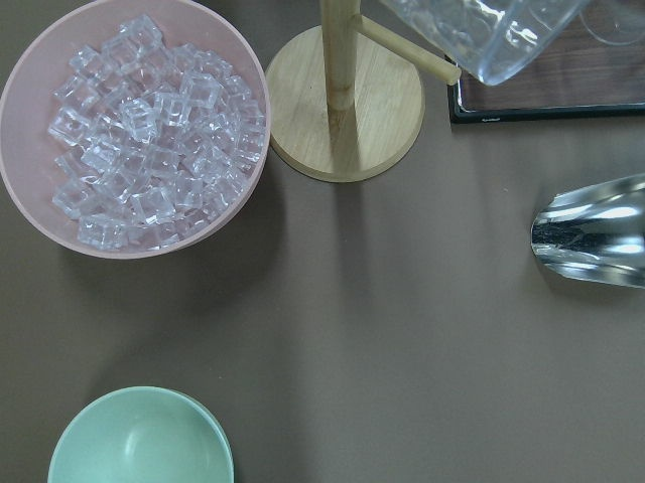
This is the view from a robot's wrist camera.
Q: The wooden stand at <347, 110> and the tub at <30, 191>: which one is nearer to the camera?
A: The tub.
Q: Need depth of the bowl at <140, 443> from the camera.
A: 39.6 centimeters.
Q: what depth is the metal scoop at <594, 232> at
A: 38.7 centimeters.
